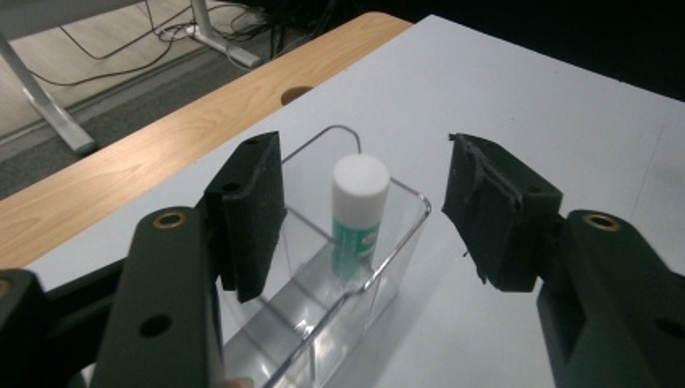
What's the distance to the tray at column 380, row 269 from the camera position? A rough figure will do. Depth: 14 cm.
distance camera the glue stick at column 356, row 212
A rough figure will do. That's 16 cm.
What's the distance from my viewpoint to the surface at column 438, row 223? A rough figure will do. I'd say 26 cm.
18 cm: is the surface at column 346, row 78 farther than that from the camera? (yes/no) Yes.
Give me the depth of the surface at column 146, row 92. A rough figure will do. Depth: 141 cm.
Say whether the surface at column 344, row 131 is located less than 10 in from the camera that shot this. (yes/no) Yes.
